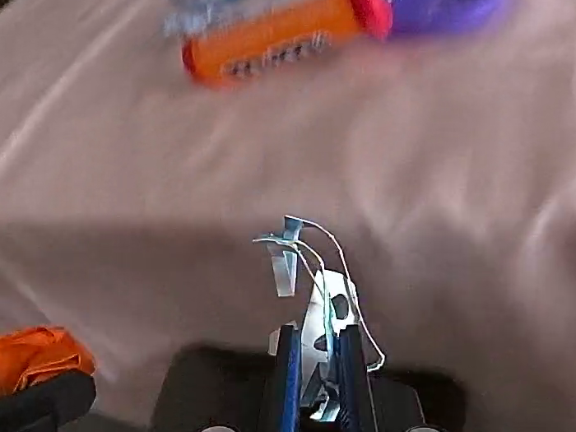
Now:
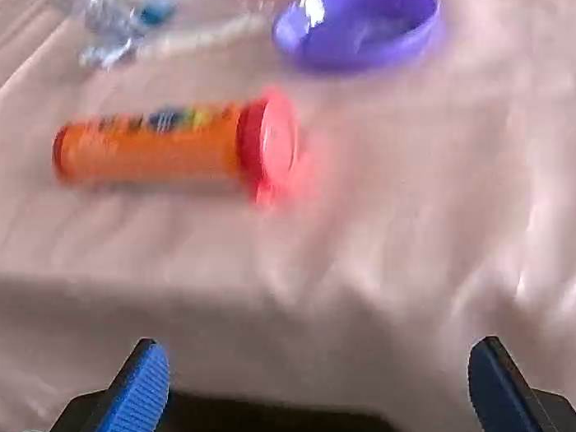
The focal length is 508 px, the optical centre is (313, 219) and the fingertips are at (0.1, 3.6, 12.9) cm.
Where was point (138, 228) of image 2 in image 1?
[230, 169]
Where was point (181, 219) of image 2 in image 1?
[272, 160]
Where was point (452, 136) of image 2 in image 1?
[524, 90]
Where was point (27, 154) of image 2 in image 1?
[112, 113]
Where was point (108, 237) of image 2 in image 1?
[200, 179]
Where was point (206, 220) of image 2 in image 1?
[297, 159]
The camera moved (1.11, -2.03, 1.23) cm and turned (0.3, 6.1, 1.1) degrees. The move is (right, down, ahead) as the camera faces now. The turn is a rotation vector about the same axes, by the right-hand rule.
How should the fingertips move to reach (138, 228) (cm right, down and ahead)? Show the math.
Same point in image 1: (230, 169)
Lens distortion: small
Corrected for the turn = (230, 169) rotated by (-0.3, -6.1, -1.1) degrees = (172, 173)
Disparity in y = 173 - 228 = -55 px
Pixels from centre = 173 - 219 = -46 px
Depth = (focal length * move down - pixels from centre * move ahead) / disparity = (508 * (-2.03) - (-46) * 1.23) / (-55) = (-1031.24 - (-56.58)) / (-55) = -974.66 / (-55) = 17.7 cm
Right of the camera ≈ -6.3 cm
Down from the camera ≈ 0.3 cm
Offset = (right, down, depth) - fingertips = (-6.3, 0.3, 17.7) - (0.1, 3.6, 12.9) = (-6.4, -3.3, 4.8) cm
Between the fingers? no
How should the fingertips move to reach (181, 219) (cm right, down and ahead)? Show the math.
Same point in image 1: (272, 160)
Lens distortion: small
Corrected for the turn = (272, 160) rotated by (-0.3, -6.1, -1.1) degrees = (216, 163)
Disparity in y = 163 - 219 = -56 px
Pixels from centre = 163 - 219 = -56 px
Depth = (focal length * move down - pixels from centre * move ahead) / disparity = (508 * (-2.03) - (-56) * 1.23) / (-56) = (-1031.24 - (-68.88)) / (-56) = -962.36 / (-56) = 17.2 cm
Right of the camera = (x - centre x) * depth / focal length = (181 - 313) * 17.2 / 508 = -4.5 cm
Down from the camera = (y - centre y) * depth / focal length = (219 - 219) * 17.2 / 508 = 0.0 cm
Offset = (right, down, depth) - fingertips = (-4.5, 0.0, 17.2) - (0.1, 3.6, 12.9) = (-4.6, -3.6, 4.3) cm
Between the fingers? no
